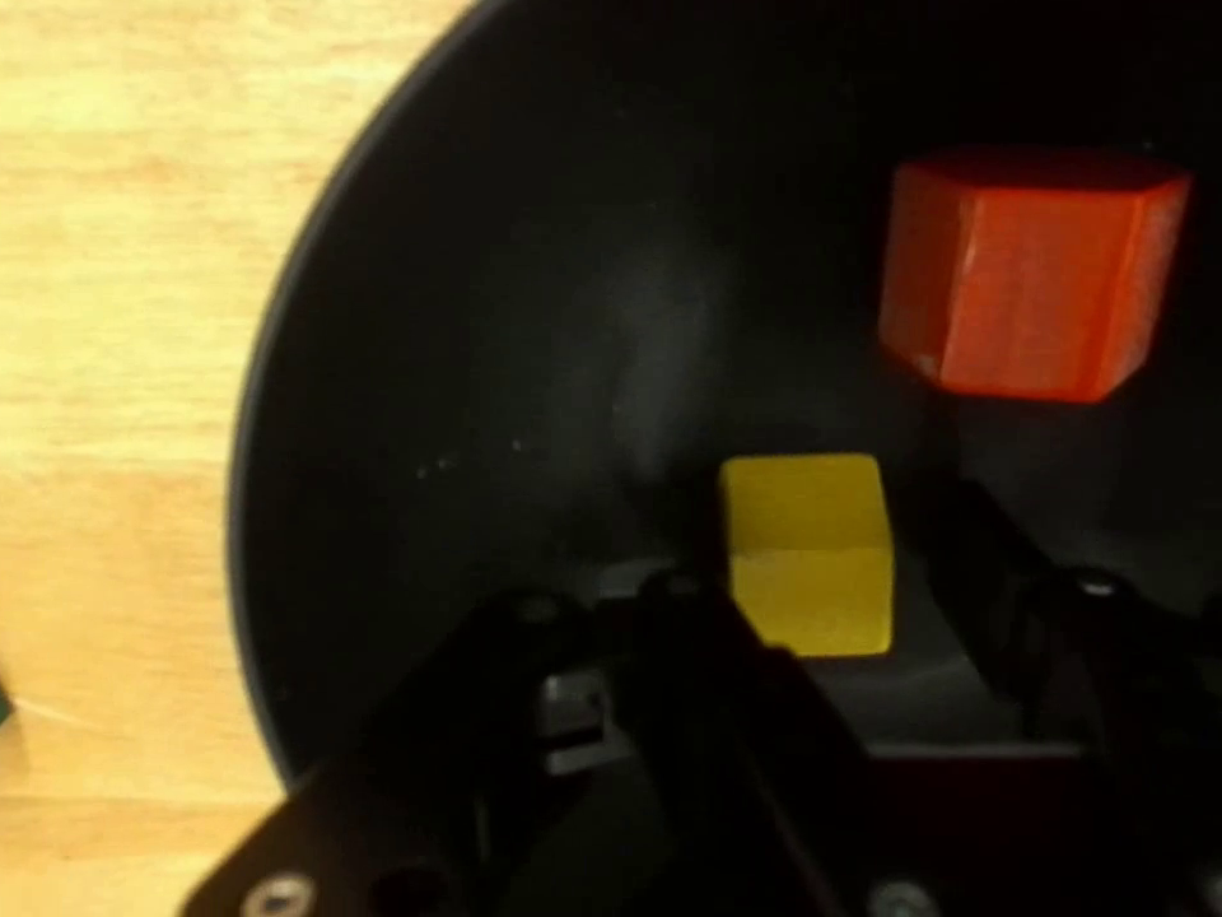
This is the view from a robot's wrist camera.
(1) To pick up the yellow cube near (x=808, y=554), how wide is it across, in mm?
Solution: Somewhere near 25 mm.
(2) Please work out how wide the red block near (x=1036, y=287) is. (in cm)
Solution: 3.7 cm wide.
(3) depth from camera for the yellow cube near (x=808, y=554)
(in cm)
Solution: That's 14.0 cm.
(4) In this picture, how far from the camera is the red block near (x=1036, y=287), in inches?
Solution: Somewhere near 4.7 in.
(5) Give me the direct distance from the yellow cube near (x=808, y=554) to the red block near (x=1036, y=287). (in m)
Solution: Straight line: 0.049 m.
